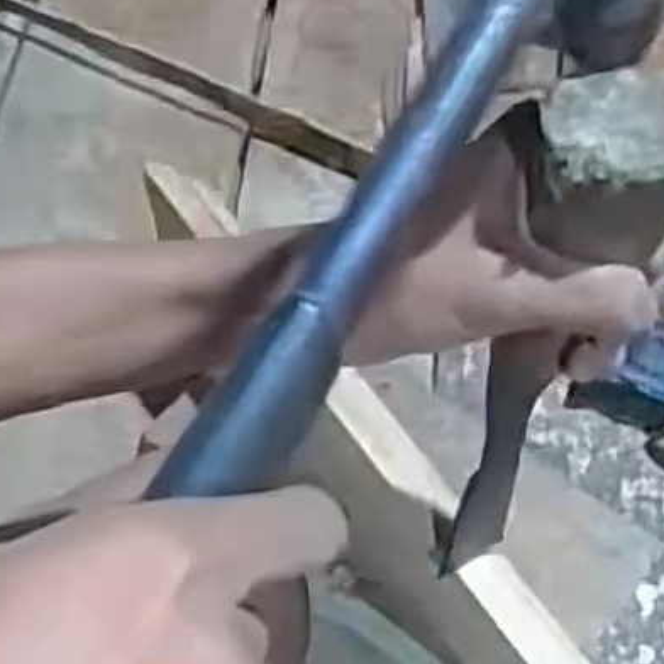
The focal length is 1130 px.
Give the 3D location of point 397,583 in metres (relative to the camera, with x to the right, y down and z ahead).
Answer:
(0.034, 0.130, 0.574)

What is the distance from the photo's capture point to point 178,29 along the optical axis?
0.989 metres

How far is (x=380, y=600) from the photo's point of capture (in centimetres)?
60.3

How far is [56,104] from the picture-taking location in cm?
86.6

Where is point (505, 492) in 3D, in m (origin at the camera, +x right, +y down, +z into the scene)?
(0.072, 0.067, 0.472)

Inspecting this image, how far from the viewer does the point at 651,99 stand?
0.322 m

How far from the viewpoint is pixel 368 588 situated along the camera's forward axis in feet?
1.977

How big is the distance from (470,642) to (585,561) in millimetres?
119

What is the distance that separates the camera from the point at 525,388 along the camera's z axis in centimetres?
42.8

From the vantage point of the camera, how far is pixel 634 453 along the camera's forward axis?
74.1cm

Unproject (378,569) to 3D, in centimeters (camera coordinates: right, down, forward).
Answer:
(2.4, 12.4, 58.1)

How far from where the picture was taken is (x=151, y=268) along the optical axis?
1.177 ft

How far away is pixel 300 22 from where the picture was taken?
968 mm
